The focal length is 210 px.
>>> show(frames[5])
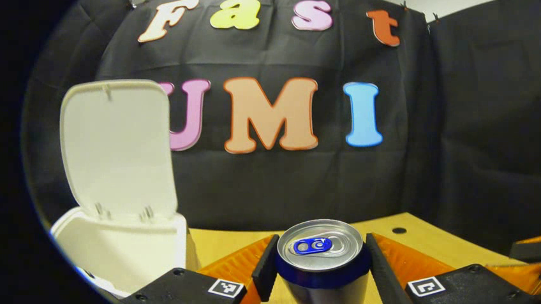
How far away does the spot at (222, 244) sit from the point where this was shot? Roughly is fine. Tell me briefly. It's about 62 centimeters away.
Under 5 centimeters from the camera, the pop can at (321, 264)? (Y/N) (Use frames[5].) N
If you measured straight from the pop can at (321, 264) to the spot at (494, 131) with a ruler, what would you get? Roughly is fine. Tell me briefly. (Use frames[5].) That's roughly 90 centimeters.
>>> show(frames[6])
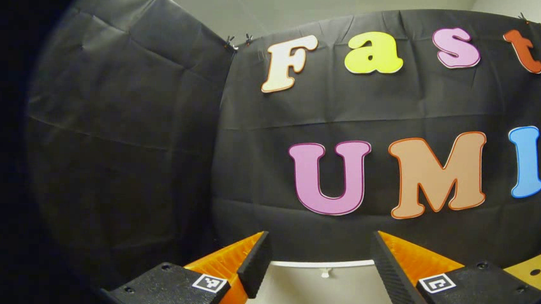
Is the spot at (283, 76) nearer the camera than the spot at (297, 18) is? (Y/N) Y
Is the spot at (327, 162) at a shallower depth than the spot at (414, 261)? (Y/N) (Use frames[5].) N
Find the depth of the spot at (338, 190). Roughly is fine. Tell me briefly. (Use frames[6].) Somewhere near 66 centimeters.
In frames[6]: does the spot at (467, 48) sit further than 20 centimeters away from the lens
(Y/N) Y
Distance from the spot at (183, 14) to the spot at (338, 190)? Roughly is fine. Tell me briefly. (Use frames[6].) I get 103 centimeters.
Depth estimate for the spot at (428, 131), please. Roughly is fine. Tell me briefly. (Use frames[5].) 65 centimeters from the camera.
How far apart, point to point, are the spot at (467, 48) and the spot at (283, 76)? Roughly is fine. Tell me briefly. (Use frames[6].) ~78 centimeters
